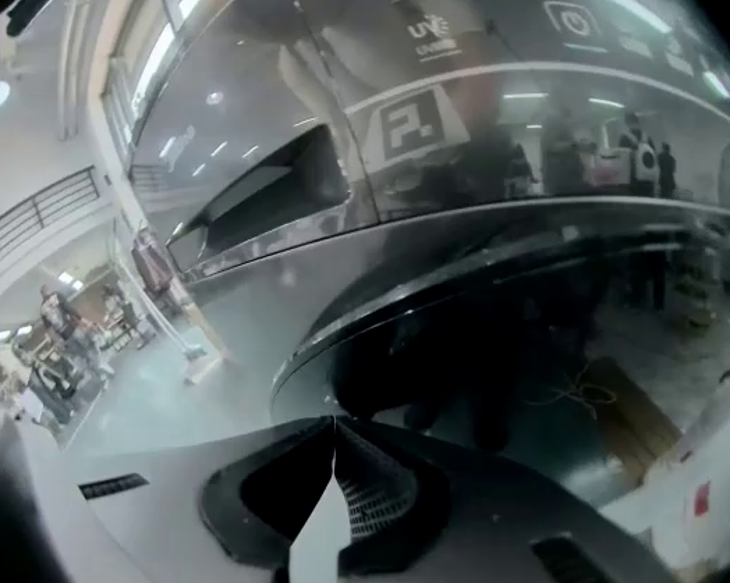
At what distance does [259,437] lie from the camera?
7.6 cm

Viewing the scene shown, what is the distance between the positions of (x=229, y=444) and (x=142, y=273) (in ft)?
10.463

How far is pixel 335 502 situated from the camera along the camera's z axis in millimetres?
460

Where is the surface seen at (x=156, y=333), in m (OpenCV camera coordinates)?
(-3.242, 0.604, 2.305)

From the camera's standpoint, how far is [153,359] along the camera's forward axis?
157.5 centimetres

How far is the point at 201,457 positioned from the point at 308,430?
0.164ft

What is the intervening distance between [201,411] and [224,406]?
0.637 feet

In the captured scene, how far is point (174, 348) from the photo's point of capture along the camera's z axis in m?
1.650

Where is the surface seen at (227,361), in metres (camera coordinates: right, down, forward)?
(-0.960, 0.486, 1.235)

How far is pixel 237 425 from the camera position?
30.31 inches

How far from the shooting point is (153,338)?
84.25 inches

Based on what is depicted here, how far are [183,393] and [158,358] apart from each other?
1.143 metres

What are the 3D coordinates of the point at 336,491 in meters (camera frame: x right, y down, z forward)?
(-0.071, 0.636, 0.495)

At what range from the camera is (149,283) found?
5.939 ft

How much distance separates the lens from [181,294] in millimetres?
2599

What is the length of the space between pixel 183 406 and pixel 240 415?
557mm

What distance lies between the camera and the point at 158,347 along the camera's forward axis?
6.030 feet
